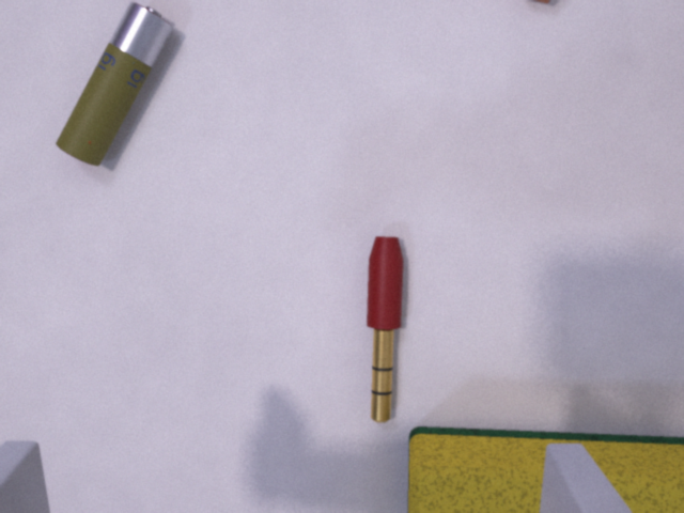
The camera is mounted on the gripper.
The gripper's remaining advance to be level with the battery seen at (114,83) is 9.9 cm.
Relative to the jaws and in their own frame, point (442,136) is 3.9 cm right, 5.0 cm up and 10.2 cm forward.
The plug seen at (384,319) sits 8.3 cm from the gripper's fingertips.
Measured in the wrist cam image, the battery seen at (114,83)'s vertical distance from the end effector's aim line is 6.6 cm up.
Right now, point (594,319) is 12.2 cm from the gripper tips.
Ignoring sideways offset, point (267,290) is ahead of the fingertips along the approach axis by 9.5 cm.
